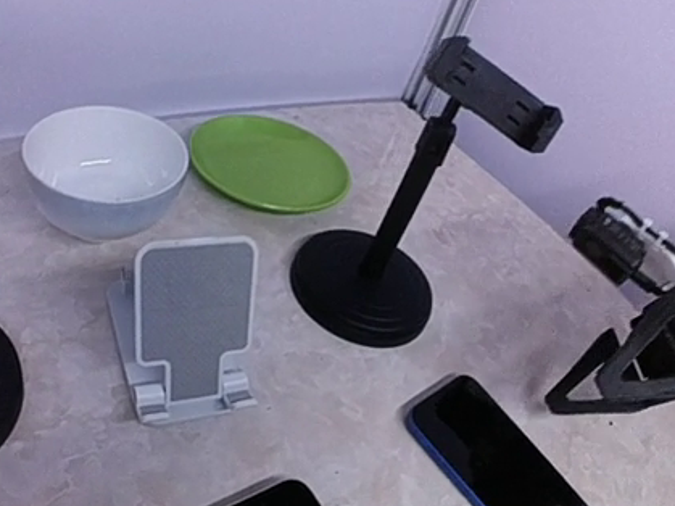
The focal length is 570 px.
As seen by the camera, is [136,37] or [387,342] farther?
[136,37]

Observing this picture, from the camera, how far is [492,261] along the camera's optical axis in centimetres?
53.5

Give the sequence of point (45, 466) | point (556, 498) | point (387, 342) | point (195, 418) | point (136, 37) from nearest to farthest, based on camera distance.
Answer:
1. point (45, 466)
2. point (195, 418)
3. point (556, 498)
4. point (387, 342)
5. point (136, 37)

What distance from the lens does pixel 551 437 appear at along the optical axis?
389 mm

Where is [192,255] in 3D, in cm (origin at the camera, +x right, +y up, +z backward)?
(-7.1, -0.1, -27.3)

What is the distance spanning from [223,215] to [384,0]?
1.219 feet

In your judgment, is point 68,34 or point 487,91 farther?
point 68,34

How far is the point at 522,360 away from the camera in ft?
1.452

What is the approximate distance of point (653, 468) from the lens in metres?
0.397

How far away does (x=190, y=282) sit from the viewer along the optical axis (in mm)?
277

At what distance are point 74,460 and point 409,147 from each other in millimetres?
513

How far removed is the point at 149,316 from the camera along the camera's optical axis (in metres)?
0.271

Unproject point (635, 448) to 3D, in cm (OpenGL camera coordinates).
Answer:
(24.9, -15.8, -40.8)

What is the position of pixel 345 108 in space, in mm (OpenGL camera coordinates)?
(11, 175, -679)

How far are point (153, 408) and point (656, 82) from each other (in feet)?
2.017

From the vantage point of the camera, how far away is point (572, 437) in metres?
0.396

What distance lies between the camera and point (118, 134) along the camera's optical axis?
1.323 feet

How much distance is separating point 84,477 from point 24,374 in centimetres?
7.4

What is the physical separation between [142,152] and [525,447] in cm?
35.0

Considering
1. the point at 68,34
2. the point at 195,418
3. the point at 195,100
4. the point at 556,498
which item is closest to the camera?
the point at 195,418

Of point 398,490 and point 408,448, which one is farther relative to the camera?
point 408,448

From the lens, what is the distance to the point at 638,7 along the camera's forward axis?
56.1 cm

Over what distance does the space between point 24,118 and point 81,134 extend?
0.124 metres
